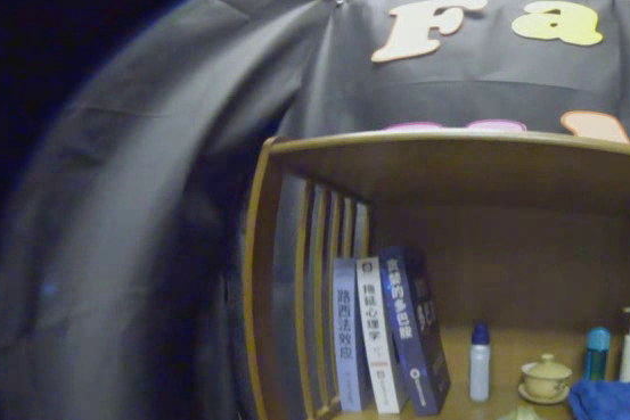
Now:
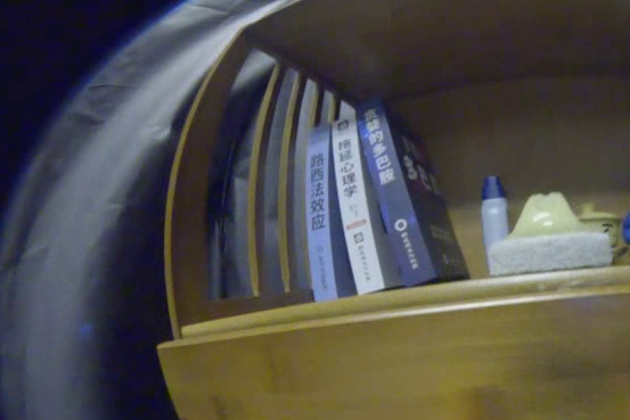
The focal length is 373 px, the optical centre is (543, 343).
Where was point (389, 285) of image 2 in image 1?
[402, 410]
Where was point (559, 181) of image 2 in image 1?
[533, 312]
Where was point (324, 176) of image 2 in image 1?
[350, 314]
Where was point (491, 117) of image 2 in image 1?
[487, 246]
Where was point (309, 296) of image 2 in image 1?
[338, 407]
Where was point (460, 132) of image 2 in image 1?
[459, 256]
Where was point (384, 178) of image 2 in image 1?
[403, 333]
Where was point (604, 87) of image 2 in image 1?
[590, 227]
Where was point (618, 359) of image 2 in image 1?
out of view
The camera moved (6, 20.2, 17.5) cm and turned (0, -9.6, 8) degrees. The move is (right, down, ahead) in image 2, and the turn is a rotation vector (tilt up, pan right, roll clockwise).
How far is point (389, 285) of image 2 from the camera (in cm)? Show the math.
Match in image 1: (402, 410)
Lens distortion: too large to triangulate
Depth by eye ≈ 36.4 cm
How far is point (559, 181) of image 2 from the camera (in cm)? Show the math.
Match in image 1: (533, 312)
Lens distortion: too large to triangulate
Depth by eye ≈ 48.0 cm
